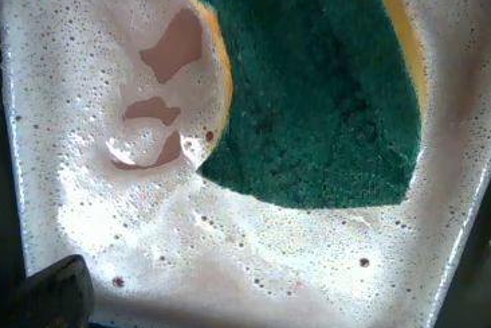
Compute the x-y correction (gripper frame, no approach) needed to point the gripper at the green sponge near (x=309, y=41).
[A] right by 0.001 m, then up by 0.041 m [B] right by 0.001 m, then down by 0.041 m
Answer:
A
how much further forward from the jaw tips to the green sponge near (x=309, y=41)
[A] 0.093 m [B] 0.043 m [C] 0.443 m [D] 0.203 m
Answer:
B
